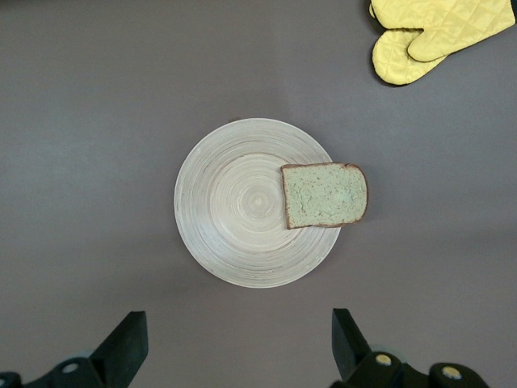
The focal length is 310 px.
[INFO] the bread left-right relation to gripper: right
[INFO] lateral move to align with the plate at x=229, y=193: left 5 centimetres
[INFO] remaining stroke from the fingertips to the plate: 42 centimetres
